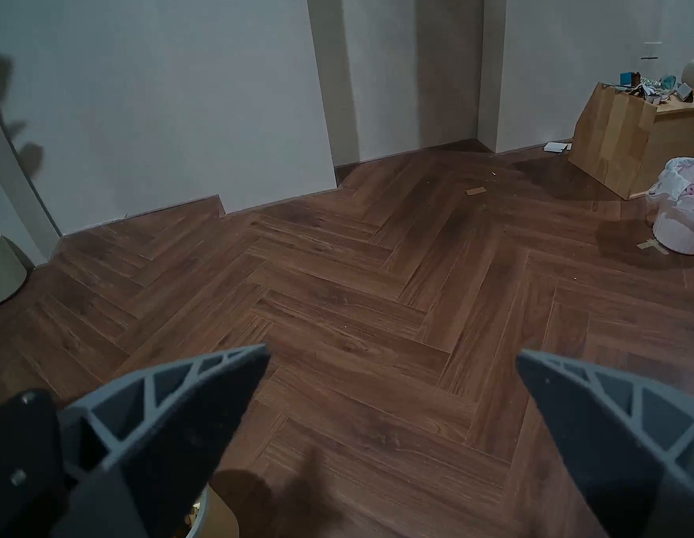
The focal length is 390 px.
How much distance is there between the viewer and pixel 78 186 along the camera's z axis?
161.0cm

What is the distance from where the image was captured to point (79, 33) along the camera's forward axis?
4.092ft

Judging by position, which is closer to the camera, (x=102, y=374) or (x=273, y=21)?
(x=102, y=374)

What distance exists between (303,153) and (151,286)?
75.3 centimetres

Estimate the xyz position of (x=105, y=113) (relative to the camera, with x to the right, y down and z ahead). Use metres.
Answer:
(-0.972, -0.606, 1.456)

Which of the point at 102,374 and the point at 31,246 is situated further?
the point at 31,246

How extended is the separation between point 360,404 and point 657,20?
249.6 cm

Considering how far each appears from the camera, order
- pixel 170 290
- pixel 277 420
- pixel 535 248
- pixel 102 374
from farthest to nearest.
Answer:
pixel 170 290 → pixel 535 248 → pixel 102 374 → pixel 277 420

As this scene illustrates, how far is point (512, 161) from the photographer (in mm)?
1674

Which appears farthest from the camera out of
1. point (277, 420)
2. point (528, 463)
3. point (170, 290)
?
point (170, 290)

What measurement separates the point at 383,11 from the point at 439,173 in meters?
0.716

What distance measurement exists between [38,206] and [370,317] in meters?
1.542

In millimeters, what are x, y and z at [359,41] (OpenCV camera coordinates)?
(36, -940, 1500)

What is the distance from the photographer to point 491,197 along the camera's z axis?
1.471 meters

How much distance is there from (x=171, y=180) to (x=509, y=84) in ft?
5.129

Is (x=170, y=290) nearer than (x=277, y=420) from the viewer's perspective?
No

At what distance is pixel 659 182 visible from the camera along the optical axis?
3.505 feet

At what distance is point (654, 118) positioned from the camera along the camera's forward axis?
1117 mm

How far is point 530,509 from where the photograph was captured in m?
0.682

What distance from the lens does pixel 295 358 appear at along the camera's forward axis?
3.417 feet

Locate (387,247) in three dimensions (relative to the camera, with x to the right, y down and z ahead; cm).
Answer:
(13.5, -6.9, 132.4)

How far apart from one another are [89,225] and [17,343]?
0.690m

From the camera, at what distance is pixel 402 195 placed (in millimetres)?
1562
